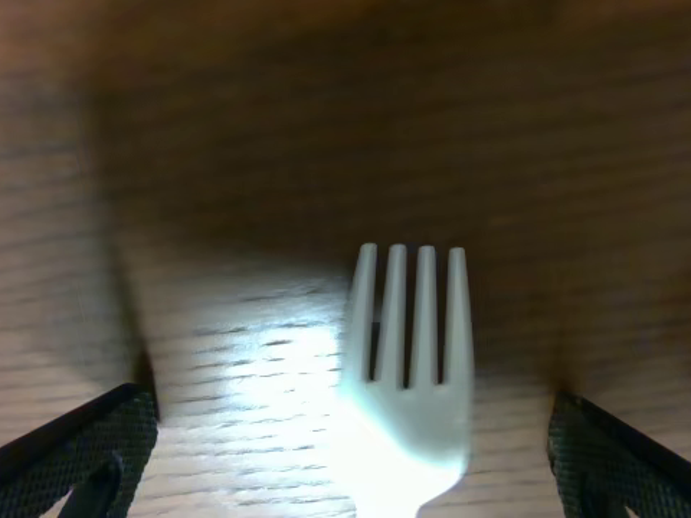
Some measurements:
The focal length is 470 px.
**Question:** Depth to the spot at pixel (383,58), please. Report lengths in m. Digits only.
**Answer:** 0.072

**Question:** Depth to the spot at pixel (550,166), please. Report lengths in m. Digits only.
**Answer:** 0.077

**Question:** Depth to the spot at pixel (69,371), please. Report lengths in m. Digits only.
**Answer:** 0.096

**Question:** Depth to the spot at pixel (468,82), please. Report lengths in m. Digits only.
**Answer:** 0.073

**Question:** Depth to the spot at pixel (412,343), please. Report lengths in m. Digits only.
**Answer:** 0.087

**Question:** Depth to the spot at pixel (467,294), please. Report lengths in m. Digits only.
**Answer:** 0.086

